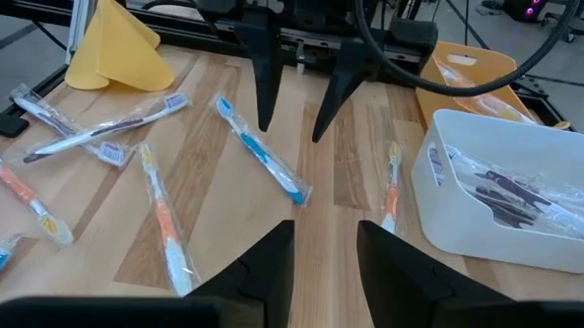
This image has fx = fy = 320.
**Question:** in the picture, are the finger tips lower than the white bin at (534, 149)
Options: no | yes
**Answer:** yes

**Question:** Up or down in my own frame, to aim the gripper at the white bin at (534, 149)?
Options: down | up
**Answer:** down

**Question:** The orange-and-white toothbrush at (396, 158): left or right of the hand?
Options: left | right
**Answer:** right

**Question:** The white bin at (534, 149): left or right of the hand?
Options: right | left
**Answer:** right

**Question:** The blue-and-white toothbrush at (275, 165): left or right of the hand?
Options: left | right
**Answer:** left

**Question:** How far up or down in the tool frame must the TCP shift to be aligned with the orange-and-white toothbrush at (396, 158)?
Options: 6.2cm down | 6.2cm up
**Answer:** 6.2cm down

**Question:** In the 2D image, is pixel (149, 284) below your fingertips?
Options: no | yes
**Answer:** yes

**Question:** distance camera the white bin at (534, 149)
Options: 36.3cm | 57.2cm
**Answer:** 36.3cm

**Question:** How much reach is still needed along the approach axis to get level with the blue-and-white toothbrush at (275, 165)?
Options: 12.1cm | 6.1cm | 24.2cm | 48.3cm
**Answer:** 24.2cm

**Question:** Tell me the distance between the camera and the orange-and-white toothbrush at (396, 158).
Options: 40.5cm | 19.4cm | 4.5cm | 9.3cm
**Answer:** 40.5cm

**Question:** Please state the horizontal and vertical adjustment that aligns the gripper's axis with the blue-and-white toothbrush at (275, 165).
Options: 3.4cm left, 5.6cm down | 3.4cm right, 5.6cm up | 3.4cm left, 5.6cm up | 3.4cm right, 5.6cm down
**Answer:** 3.4cm left, 5.6cm down

